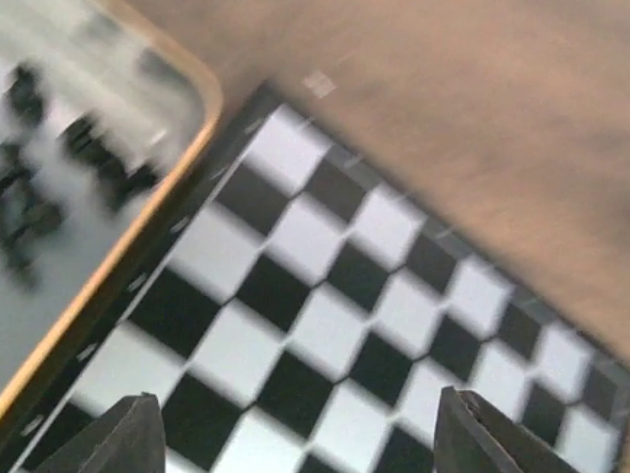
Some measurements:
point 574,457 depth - 304mm.
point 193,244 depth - 248mm.
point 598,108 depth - 418mm.
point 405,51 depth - 354mm.
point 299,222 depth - 273mm.
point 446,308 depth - 294mm.
